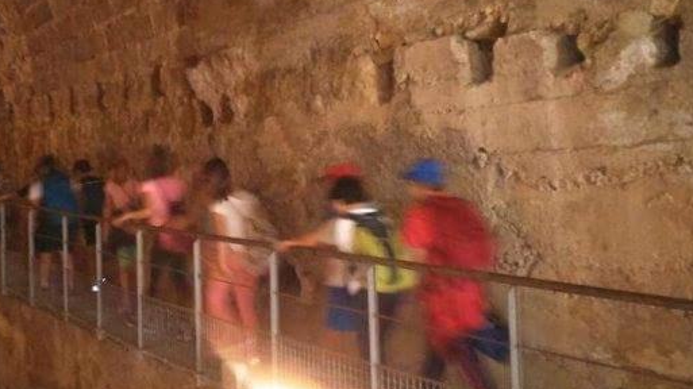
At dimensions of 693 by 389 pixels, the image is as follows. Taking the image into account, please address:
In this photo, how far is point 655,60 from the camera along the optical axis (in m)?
5.03

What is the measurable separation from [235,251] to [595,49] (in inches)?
101

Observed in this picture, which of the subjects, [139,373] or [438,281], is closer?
[438,281]

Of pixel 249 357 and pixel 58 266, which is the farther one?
pixel 58 266

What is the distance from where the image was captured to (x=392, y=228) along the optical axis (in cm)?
580

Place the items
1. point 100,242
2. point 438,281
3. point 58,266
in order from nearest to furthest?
point 438,281 < point 100,242 < point 58,266

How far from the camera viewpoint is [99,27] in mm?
9491

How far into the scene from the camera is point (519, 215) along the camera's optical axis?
574cm

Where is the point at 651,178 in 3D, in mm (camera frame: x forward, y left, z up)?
(5081, -1474, 81)

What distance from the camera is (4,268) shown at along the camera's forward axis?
30.1ft

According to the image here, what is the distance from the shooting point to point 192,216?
333 inches

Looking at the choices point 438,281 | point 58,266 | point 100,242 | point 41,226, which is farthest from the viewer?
point 58,266

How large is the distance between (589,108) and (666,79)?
0.47 metres

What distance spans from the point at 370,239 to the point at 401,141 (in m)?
1.14

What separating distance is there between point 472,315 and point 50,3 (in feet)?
21.6

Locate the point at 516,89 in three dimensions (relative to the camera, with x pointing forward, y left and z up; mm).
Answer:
(5680, -935, 581)

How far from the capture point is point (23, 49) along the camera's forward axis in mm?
11108

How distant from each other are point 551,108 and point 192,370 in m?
2.74

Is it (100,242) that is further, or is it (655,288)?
(100,242)

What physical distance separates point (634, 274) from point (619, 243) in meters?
0.17

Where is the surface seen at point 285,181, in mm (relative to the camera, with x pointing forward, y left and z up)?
(7491, 451, 95)

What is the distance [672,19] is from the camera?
4.95 metres

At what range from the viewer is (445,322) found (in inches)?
198
